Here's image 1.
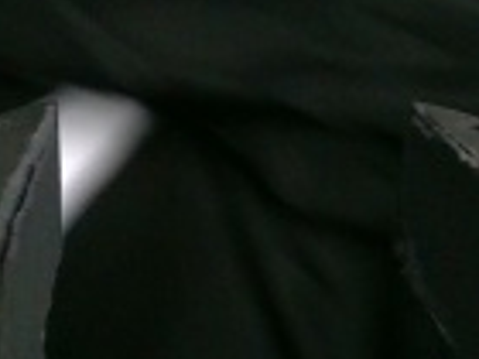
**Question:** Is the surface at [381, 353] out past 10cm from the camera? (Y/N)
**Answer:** Y

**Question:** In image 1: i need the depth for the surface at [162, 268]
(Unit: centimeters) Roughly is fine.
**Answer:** 19cm

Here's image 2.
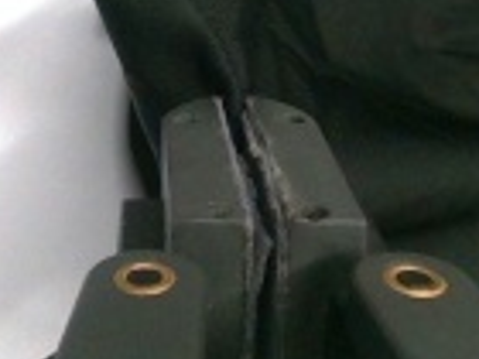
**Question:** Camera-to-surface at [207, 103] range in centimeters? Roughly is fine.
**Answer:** 13cm

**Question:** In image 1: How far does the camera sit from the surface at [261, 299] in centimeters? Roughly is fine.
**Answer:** 19cm

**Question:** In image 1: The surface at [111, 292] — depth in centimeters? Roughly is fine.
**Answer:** 18cm

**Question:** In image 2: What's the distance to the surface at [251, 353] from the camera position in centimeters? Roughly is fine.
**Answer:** 9cm

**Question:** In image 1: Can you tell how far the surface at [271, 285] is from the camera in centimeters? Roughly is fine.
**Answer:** 19cm

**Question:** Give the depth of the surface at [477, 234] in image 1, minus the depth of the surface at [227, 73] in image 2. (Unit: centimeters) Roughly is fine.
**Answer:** -5cm

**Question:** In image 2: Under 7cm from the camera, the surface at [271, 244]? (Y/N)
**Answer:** N

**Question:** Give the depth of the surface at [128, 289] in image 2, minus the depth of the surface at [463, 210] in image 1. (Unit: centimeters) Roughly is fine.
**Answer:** -2cm

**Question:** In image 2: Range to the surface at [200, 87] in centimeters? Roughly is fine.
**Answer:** 14cm

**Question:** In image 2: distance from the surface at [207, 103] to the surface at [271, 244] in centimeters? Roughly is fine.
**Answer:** 5cm

